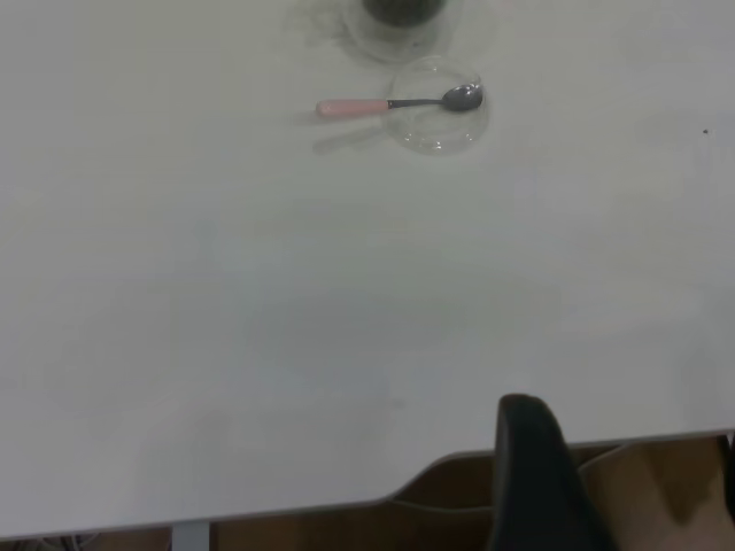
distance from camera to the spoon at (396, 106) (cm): 57.1
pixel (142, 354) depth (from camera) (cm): 48.3
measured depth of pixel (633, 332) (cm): 50.0
